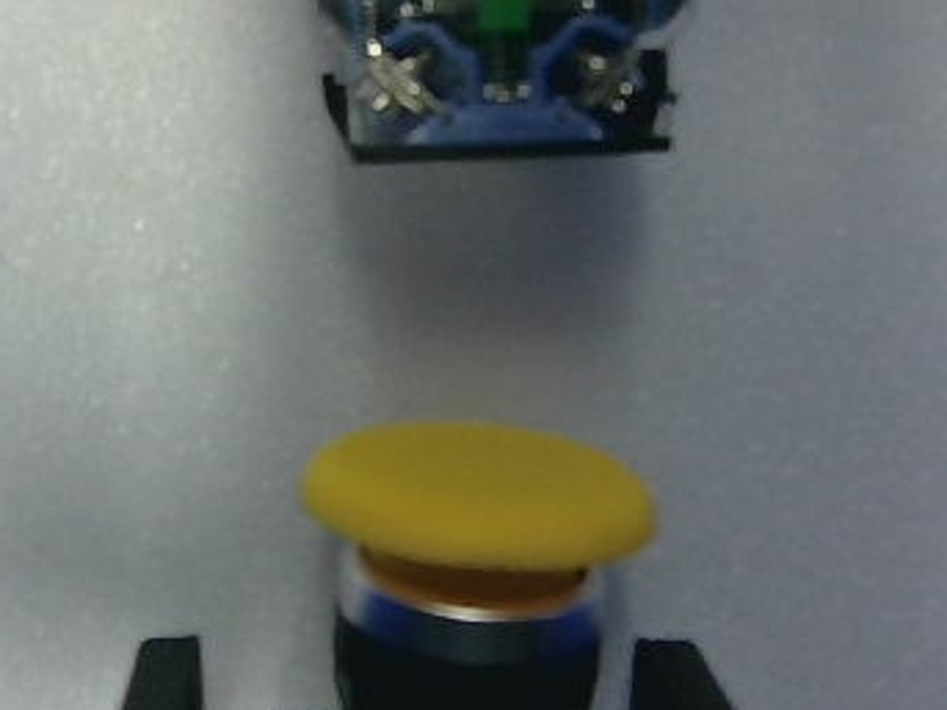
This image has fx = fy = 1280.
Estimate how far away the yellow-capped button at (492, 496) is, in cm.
14.0
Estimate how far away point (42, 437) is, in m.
0.16
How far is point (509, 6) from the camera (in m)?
0.13
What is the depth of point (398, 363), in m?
0.16
